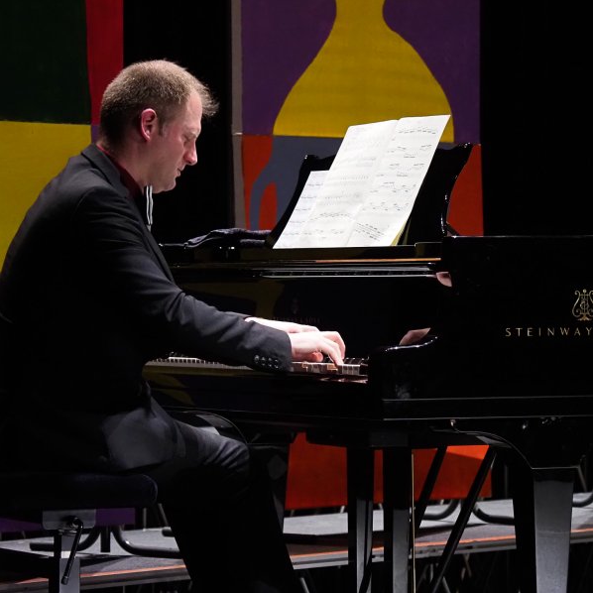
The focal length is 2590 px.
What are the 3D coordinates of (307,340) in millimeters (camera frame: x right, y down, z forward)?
(24, 93, 5488)

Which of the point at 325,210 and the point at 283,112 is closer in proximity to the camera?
the point at 325,210

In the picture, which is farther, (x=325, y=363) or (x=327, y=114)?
(x=327, y=114)

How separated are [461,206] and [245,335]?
4836 mm

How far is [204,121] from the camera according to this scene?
912 centimetres

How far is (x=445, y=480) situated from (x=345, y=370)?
14.4 ft

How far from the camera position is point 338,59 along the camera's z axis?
9656 mm

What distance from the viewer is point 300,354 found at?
5.49 metres

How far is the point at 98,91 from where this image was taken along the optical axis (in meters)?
8.80

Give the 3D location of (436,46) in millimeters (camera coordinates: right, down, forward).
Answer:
(545, -973, 10070)

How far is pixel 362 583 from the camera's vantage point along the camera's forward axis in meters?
6.72

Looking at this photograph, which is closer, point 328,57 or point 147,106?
point 147,106

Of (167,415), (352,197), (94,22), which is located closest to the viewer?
(167,415)

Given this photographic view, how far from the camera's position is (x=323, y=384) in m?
5.75

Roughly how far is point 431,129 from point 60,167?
8.18 feet

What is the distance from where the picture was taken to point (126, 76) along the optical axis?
5527 mm

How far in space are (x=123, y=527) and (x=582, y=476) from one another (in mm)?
2347

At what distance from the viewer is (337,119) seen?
31.7 ft

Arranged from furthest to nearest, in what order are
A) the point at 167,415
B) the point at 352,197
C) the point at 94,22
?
the point at 94,22, the point at 352,197, the point at 167,415

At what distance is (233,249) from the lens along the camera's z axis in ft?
22.4

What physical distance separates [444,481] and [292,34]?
1833mm

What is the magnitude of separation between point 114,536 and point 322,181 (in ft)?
6.62

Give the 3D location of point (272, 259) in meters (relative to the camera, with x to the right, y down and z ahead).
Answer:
(-0.06, -0.09, 6.56)
